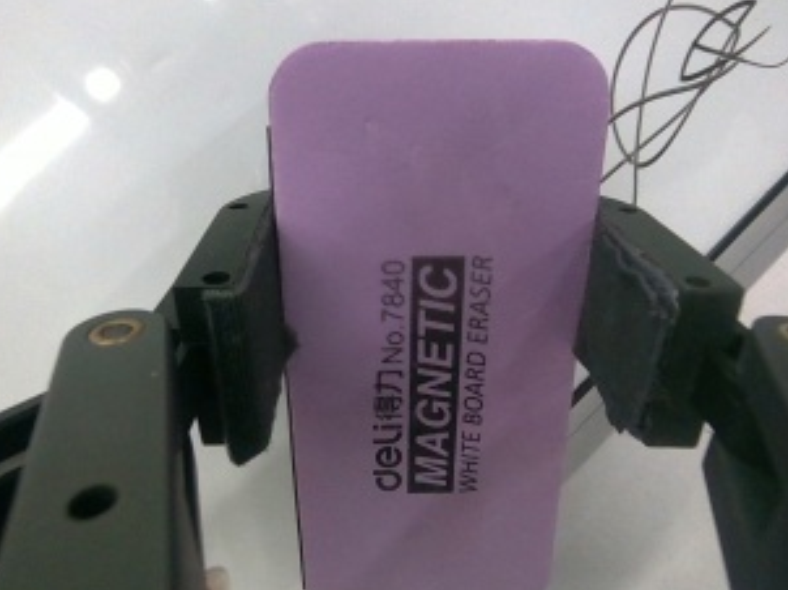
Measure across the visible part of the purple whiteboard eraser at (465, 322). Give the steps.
Actual size: about 4.8 cm
Edge pixels: (288, 322), (575, 322)
Size in pixels = 575 - 288 = 287 px
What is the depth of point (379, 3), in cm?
12.4
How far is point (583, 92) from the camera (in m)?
0.084
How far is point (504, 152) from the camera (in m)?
0.085
